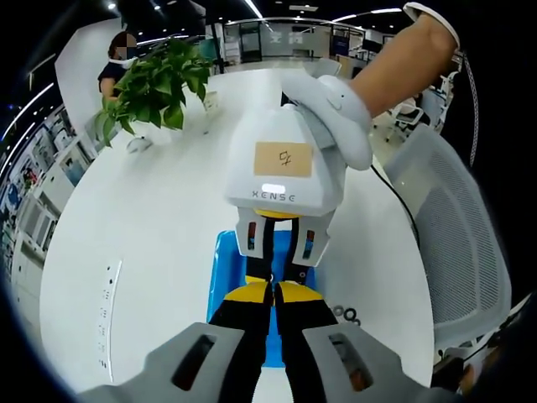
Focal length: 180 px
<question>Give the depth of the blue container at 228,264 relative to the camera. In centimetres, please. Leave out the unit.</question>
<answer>23.5</answer>
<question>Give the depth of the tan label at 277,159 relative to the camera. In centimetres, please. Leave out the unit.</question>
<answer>7.9</answer>
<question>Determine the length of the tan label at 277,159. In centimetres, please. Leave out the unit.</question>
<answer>2.6</answer>
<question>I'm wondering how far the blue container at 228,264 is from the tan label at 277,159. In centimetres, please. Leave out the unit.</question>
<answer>20.0</answer>
